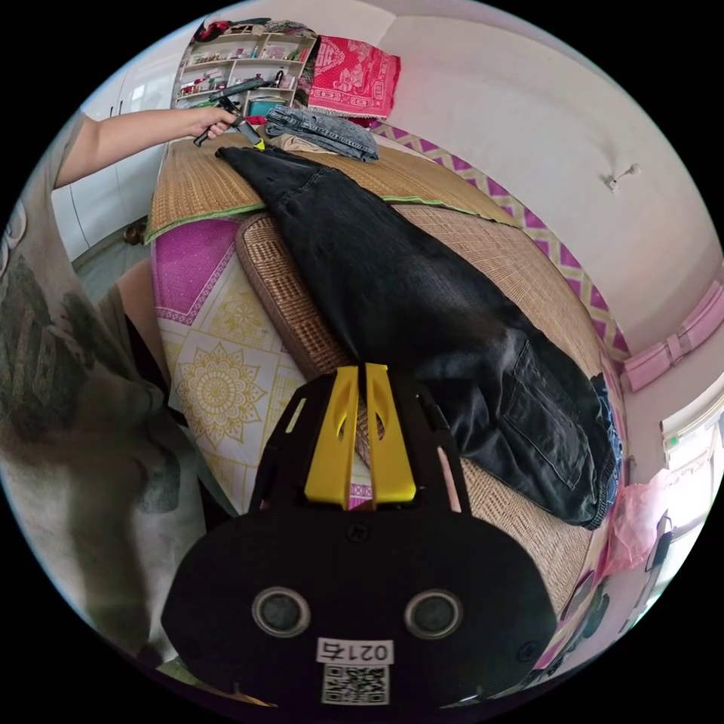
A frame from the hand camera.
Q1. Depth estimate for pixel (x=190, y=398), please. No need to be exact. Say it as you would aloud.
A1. one hundred fifty-three millimetres

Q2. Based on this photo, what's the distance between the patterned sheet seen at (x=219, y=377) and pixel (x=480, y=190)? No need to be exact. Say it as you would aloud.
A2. two thousand two hundred eighty-six millimetres

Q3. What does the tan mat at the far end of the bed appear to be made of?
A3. Woven straw or bamboo

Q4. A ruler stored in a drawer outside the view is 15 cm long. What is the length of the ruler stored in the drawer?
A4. The ruler is 15 cm long.

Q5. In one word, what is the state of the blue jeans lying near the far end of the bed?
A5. Folded

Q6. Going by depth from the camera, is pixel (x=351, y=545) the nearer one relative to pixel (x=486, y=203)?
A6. yes

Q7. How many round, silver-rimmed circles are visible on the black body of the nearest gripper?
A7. There are two round, silver-rimmed circles on the black body.

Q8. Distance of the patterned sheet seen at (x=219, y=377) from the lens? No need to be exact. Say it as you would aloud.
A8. one hundred seventy-three millimetres

